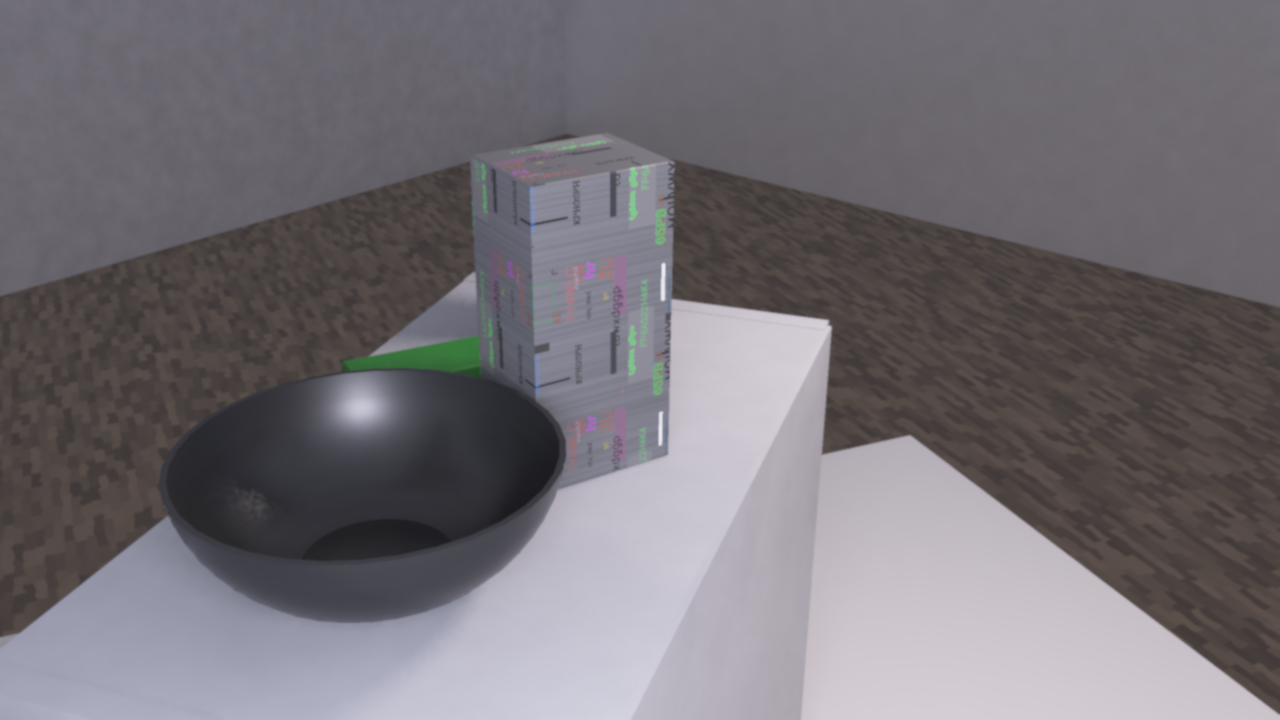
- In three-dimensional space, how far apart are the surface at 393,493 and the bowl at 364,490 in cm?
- about 1.4 cm
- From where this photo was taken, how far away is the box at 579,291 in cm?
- about 63.0 cm
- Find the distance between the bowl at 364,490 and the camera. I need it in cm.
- about 64.7 cm
